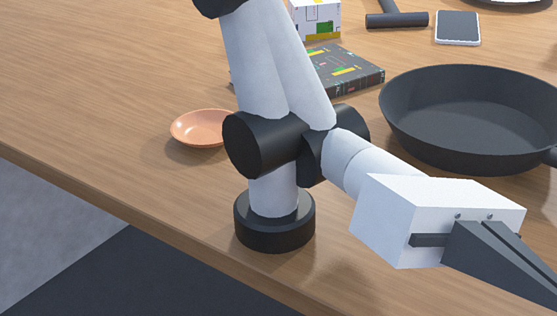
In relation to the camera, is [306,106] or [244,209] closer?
[306,106]

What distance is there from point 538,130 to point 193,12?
704 mm

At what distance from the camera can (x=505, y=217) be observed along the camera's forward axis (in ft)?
1.49

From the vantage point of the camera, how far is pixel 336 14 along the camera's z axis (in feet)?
3.44

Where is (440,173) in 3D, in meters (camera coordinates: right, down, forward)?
(0.188, 0.018, 0.710)

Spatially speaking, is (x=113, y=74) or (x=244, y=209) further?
(x=113, y=74)

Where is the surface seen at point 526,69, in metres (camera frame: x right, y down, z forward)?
(0.382, -0.136, 0.939)

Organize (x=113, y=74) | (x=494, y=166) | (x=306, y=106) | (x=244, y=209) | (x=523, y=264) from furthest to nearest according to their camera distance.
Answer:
(x=113, y=74)
(x=494, y=166)
(x=244, y=209)
(x=306, y=106)
(x=523, y=264)

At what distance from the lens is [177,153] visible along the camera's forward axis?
76.4 centimetres

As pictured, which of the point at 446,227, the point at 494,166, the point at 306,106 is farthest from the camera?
the point at 494,166

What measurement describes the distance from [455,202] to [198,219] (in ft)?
1.00

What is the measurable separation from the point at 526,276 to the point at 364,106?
1.629ft

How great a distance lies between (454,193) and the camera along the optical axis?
0.45m

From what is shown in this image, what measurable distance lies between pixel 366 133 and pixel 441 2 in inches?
28.92

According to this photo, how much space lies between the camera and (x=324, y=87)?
0.86 metres

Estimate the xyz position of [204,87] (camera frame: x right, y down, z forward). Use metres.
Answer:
(-0.111, -0.105, 0.920)

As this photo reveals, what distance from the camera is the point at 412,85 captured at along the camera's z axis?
84.0 centimetres

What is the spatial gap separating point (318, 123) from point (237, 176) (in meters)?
0.19

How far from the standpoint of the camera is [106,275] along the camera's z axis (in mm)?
1692

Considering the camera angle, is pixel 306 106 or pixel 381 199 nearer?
pixel 381 199

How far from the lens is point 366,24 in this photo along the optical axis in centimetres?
109.2

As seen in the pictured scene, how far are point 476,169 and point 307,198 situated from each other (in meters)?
0.21

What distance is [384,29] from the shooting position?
1.10 m
